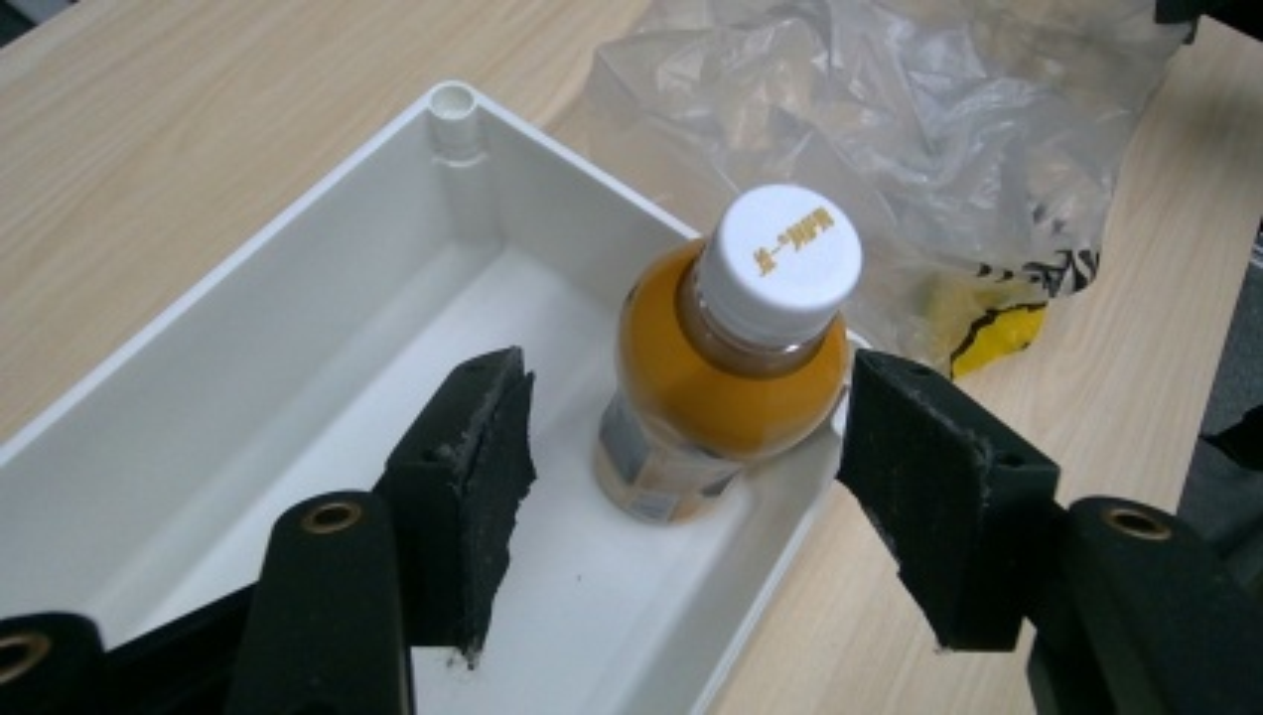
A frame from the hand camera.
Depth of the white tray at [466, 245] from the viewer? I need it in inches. 11.9 inches.
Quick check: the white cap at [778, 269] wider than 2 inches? No.
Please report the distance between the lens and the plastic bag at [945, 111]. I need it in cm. 27.3 centimeters.
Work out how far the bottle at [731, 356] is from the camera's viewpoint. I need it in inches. 5.5 inches.
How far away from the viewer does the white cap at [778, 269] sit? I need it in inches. 4.8 inches.
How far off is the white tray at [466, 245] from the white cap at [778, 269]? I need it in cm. 21.1 centimeters.
